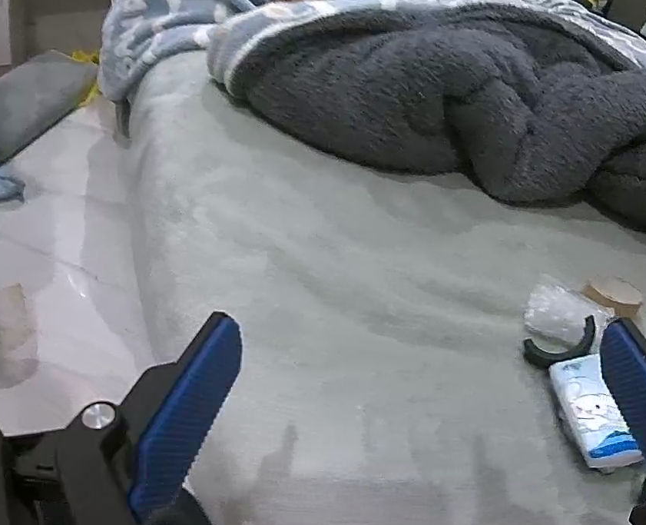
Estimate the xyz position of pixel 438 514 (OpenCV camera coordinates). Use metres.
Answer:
(0.051, 0.130, 0.210)

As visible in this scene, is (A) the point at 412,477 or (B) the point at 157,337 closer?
(A) the point at 412,477

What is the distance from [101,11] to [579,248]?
171.6 centimetres

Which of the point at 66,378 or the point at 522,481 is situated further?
the point at 66,378

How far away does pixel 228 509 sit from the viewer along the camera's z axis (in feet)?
0.839

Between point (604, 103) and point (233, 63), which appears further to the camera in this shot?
point (233, 63)

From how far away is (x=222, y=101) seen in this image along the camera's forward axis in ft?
1.578

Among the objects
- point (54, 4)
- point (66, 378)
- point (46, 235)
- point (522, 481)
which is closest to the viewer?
point (522, 481)

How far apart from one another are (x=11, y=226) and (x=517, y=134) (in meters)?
0.987

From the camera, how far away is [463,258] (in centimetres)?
34.9

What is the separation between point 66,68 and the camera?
1.200m

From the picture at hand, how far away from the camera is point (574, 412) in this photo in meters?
0.229

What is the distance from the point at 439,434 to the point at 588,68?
48.3 cm

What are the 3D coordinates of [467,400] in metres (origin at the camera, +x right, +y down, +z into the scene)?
(0.081, 0.084, 0.261)

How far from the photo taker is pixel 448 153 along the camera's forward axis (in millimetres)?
422

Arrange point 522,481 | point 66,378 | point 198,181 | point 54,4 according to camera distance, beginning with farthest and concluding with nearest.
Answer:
1. point 54,4
2. point 66,378
3. point 198,181
4. point 522,481

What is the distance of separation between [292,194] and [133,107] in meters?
0.430

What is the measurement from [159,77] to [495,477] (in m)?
0.577

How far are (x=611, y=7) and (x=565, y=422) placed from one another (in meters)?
2.558

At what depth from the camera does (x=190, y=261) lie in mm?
350

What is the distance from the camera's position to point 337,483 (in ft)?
0.748

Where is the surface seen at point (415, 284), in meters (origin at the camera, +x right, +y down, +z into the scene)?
(0.063, 0.016, 0.324)

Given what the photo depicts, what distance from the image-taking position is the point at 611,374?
0.100 m
